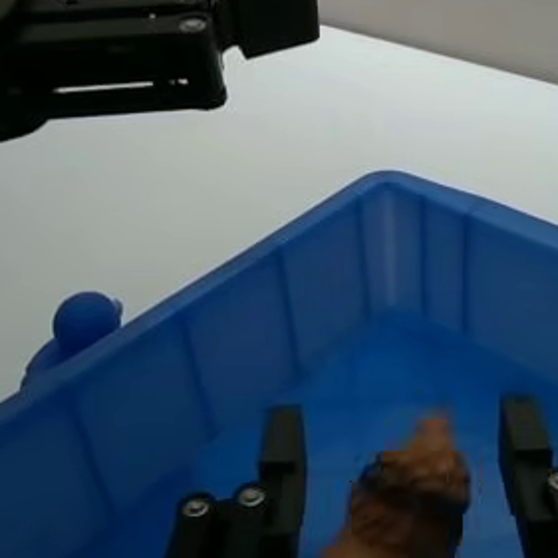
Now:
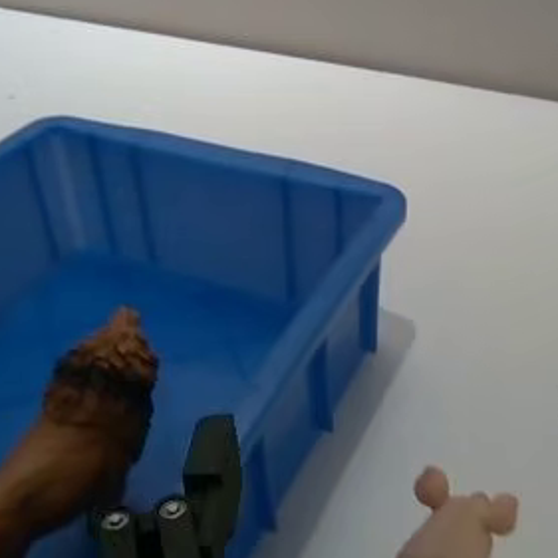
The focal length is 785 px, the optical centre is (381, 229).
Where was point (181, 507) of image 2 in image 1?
on the gripper
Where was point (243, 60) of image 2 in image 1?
out of view
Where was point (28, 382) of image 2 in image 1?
[330, 449]
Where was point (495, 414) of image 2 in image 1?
out of view
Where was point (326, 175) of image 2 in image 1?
out of view
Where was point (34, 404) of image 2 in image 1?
[334, 477]
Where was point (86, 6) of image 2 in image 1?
[413, 32]
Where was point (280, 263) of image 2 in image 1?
out of view
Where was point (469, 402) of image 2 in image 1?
out of view
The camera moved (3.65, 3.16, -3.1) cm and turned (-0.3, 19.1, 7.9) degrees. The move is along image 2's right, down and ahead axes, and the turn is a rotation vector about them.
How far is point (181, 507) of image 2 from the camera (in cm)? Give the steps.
Same point in image 1: it moves with the camera, so can't triangulate
Depth ~ 14.8 cm
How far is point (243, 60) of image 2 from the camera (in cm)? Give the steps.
Same point in image 1: out of view, so can't triangulate
Depth ~ 58.9 cm
